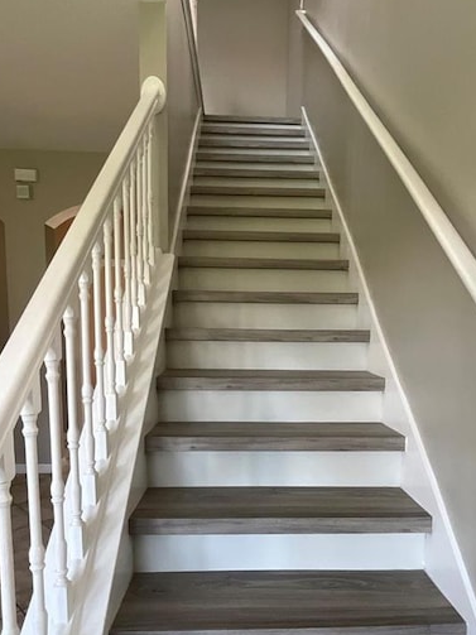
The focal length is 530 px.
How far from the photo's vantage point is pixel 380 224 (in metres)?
2.15

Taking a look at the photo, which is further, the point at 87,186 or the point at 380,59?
the point at 87,186

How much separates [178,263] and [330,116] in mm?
1517

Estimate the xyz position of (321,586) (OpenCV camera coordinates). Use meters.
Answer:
(0.23, 0.73, 1.36)

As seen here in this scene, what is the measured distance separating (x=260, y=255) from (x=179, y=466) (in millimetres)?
1442

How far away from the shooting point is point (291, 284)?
104 inches

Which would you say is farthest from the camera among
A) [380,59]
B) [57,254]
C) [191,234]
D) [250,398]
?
[191,234]

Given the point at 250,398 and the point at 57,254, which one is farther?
the point at 250,398

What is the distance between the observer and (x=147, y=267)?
6.90ft

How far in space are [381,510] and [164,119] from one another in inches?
74.8

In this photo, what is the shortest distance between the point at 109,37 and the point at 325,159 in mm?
1493

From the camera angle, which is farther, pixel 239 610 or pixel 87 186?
pixel 87 186

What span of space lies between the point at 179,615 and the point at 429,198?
1.23 m

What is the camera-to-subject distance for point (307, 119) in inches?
175

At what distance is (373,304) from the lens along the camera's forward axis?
2191 mm

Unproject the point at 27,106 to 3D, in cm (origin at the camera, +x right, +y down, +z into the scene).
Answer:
(-133, -131, 362)

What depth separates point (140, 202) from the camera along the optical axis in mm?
2085

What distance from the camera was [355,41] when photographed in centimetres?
281

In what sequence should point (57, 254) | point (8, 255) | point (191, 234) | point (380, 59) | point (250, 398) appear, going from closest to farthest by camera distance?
point (57, 254) → point (250, 398) → point (380, 59) → point (191, 234) → point (8, 255)

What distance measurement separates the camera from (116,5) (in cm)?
240

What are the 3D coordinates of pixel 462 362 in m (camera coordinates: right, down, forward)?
(0.58, 0.12, 1.33)

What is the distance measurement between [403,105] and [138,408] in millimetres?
1369

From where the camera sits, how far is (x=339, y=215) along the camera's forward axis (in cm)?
297
